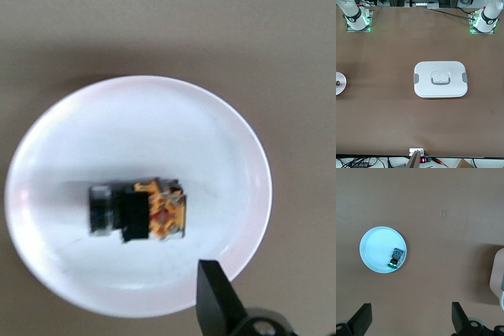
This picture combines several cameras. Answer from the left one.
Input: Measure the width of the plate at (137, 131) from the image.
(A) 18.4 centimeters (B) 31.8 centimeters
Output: A
